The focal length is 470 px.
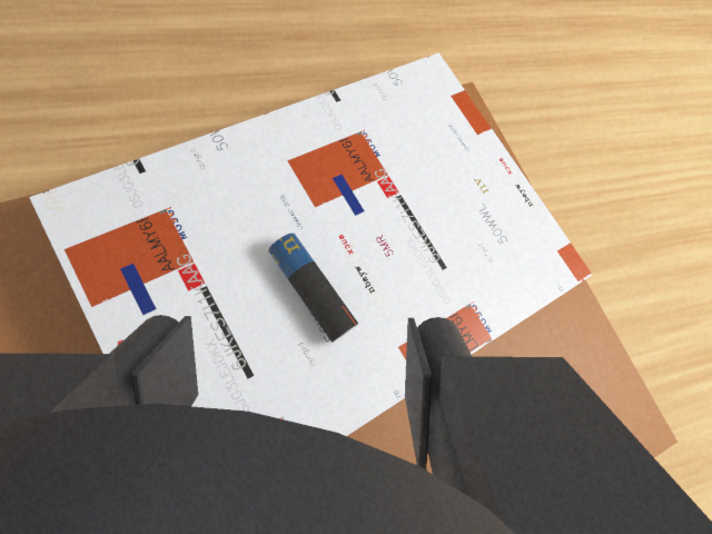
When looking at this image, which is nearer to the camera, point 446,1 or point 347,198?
point 347,198

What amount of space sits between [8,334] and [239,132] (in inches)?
5.54

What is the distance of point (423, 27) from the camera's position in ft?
1.091

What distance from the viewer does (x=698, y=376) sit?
29.1 centimetres

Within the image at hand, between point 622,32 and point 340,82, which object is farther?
point 622,32

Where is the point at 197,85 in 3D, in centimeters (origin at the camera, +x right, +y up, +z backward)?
(-9.3, 10.7, -27.8)

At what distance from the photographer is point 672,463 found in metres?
0.269

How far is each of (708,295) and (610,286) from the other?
74mm

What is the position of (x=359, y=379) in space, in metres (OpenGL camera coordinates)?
(0.002, -0.050, -0.209)

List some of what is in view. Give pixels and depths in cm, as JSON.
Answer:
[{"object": "book", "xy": [363, 214], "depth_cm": 23.5}, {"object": "battery", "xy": [313, 286], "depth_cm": 20.3}]

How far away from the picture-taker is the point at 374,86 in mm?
262

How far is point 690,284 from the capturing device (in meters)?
0.313

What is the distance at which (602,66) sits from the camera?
36.1cm

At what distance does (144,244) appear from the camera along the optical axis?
0.207 m

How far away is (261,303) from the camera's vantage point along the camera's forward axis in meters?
0.210

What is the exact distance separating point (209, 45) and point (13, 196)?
0.139 meters

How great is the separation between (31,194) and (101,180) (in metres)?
0.056
